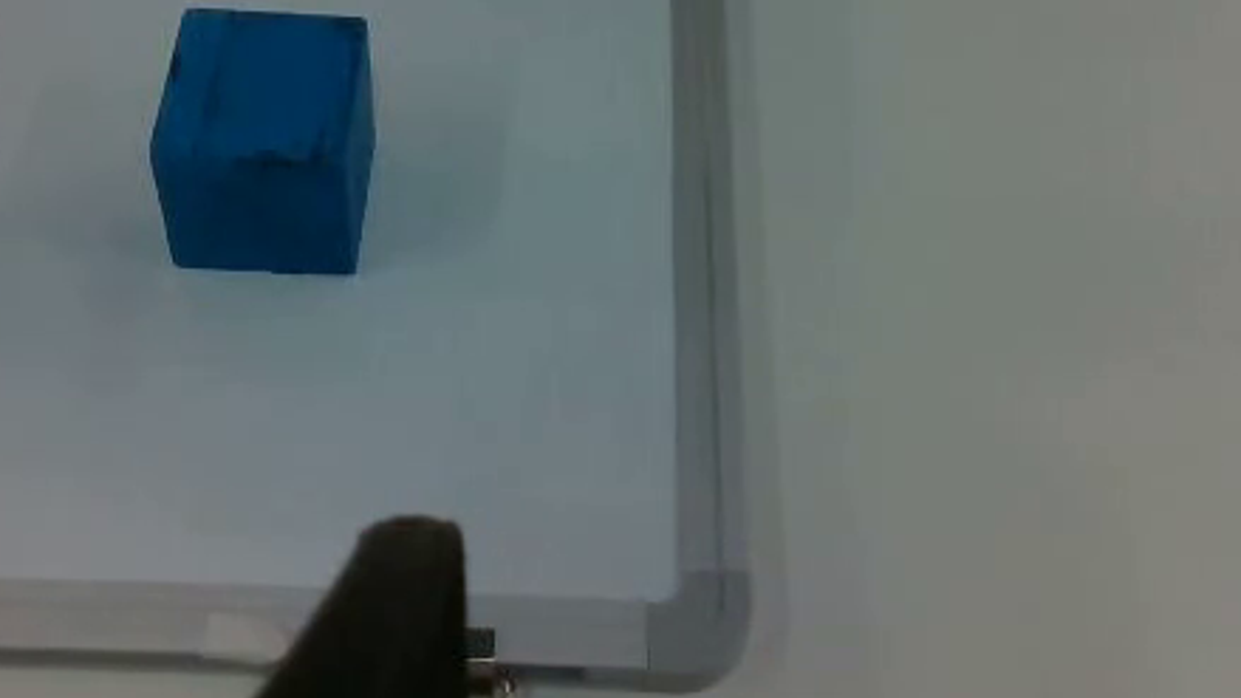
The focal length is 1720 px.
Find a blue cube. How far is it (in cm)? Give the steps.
Pixel: (264, 134)
Edge pixels: (256, 268), (270, 12)
Apparent size = √((270 - 256)² + (268 - 12)²) = 256 px
Actual size ≈ 6.8 cm
Depth = focal length · actual size / apparent size = 1720 · 6.8 / 256 = 45.7 cm
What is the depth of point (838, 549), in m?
0.42
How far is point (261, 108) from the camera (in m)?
0.43
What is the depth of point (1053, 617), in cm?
40.7
